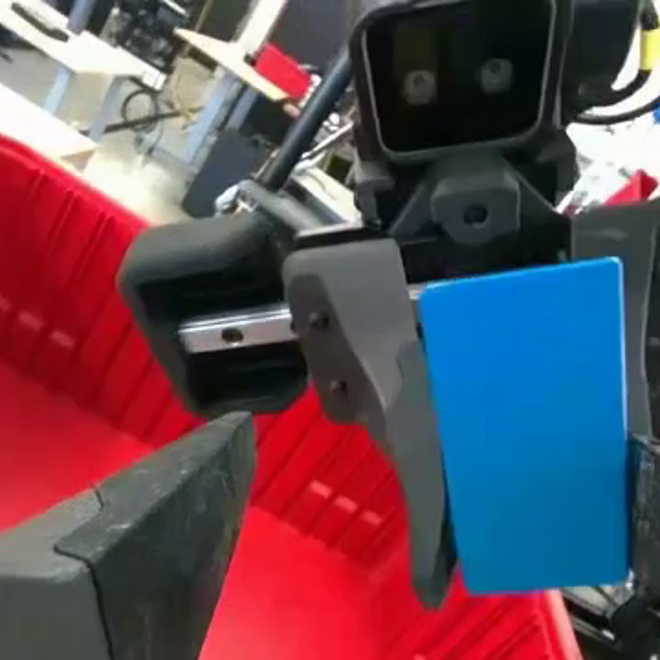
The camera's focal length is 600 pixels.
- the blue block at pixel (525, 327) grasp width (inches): 1.2
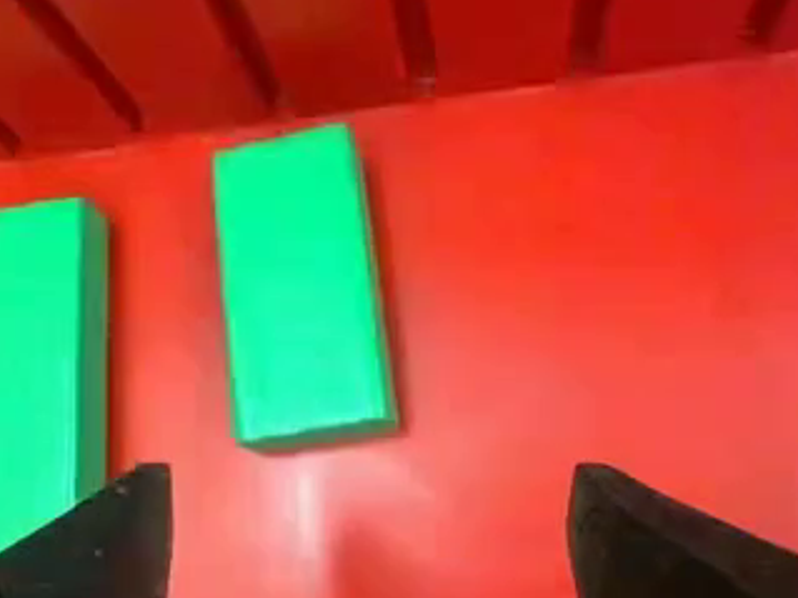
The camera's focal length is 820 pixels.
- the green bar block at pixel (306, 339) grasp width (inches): 1.2
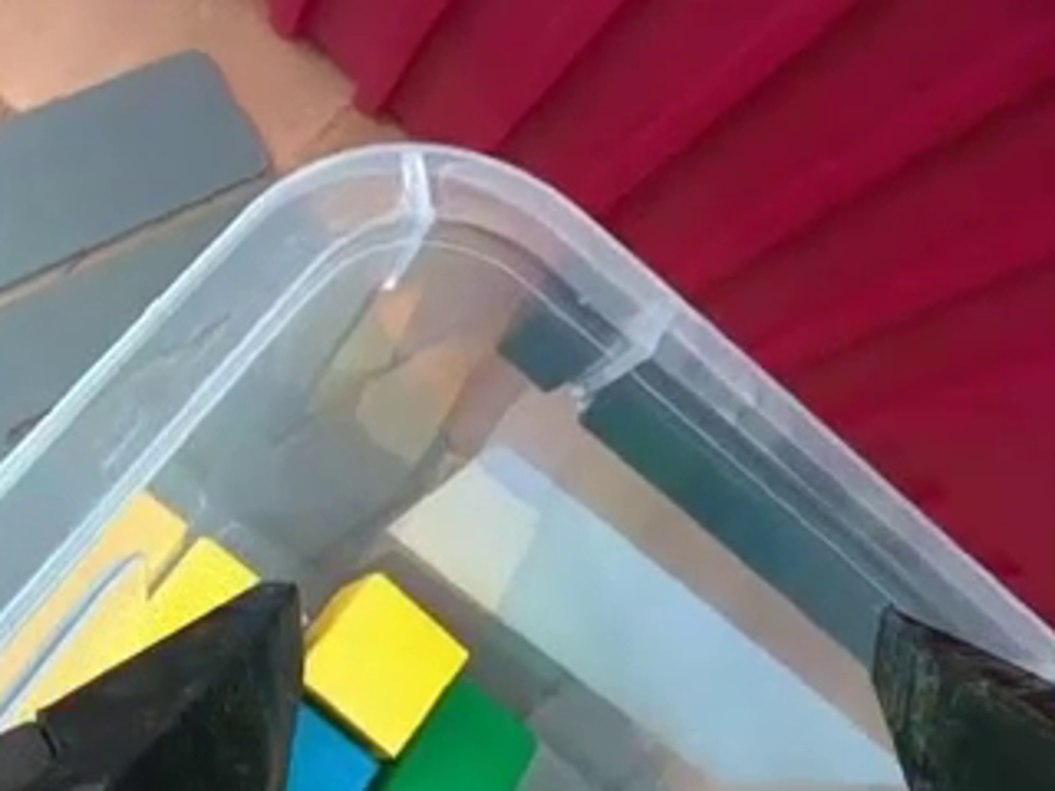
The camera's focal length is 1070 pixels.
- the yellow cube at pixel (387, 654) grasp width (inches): 1.2
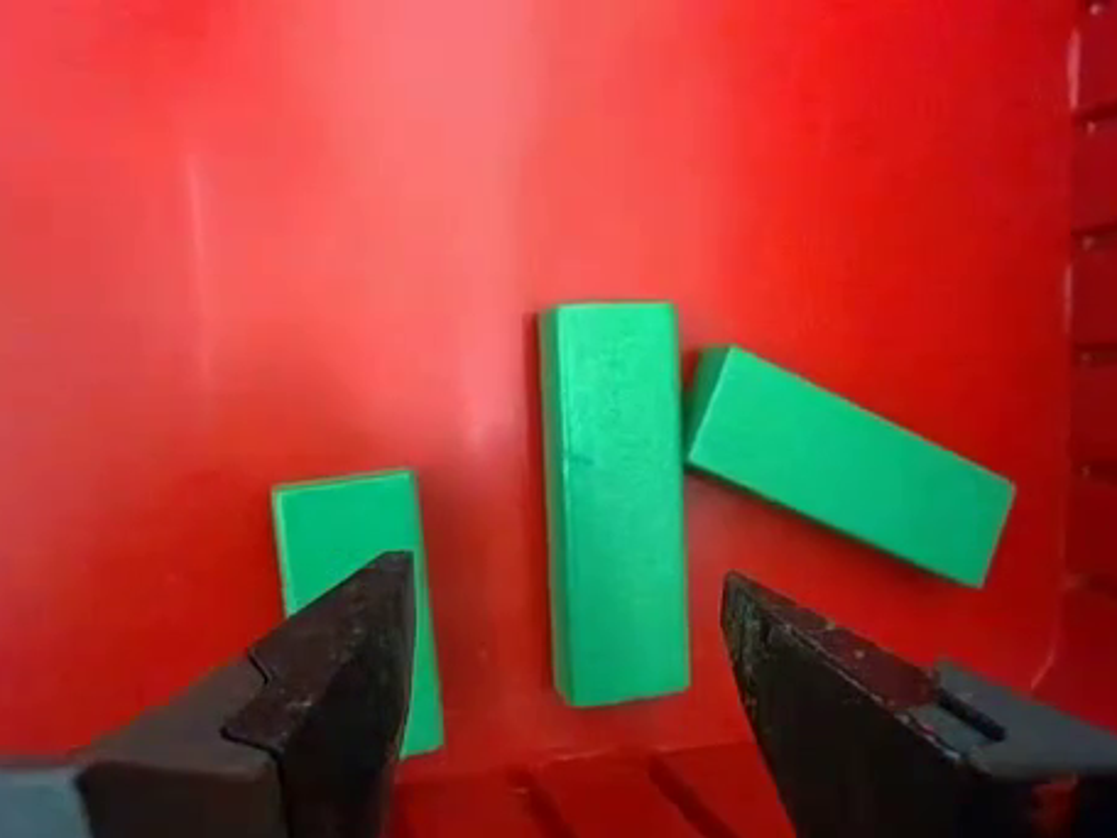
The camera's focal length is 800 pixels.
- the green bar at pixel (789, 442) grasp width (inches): 1.0
